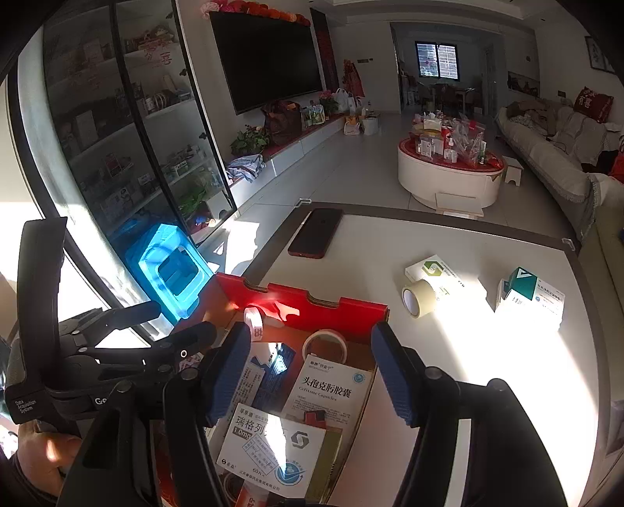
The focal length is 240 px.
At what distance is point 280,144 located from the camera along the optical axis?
2023 millimetres

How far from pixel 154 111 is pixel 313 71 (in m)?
2.488

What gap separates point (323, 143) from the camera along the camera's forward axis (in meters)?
2.703

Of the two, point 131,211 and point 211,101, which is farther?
point 211,101

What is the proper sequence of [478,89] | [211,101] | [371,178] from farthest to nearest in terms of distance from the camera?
[478,89] > [371,178] > [211,101]

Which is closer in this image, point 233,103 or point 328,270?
point 328,270

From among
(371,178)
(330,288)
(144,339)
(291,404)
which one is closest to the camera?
(291,404)

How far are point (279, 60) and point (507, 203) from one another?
8.364ft

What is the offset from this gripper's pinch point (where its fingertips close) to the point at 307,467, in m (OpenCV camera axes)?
(-0.004, 0.119, 0.006)

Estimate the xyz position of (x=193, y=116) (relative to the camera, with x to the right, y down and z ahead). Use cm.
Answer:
(-75.2, -94.8, 119.7)

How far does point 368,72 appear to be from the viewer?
357.7 centimetres

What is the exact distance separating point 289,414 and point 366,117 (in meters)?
3.586

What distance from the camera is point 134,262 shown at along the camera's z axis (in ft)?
2.744

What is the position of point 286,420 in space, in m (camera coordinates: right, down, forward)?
(-0.020, 0.130, 0.168)

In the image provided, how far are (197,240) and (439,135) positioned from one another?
1.649m

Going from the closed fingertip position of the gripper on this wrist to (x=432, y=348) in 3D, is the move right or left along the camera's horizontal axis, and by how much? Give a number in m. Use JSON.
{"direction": "right", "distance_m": 0.161}

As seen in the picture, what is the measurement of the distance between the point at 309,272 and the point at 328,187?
5.016ft

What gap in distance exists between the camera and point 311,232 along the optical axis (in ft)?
1.636

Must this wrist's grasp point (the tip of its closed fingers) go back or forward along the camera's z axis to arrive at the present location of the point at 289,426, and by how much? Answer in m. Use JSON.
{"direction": "forward", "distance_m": 0.034}

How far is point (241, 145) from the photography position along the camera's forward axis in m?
1.748

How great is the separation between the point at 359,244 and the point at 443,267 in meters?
0.166

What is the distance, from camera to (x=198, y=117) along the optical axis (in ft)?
3.979

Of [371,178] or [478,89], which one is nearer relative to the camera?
[371,178]

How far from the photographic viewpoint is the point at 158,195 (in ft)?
3.772

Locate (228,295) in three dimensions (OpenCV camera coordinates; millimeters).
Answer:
(-123, 47, 345)

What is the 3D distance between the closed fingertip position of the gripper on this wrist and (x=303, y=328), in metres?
0.200

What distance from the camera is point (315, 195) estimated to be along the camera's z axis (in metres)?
1.760
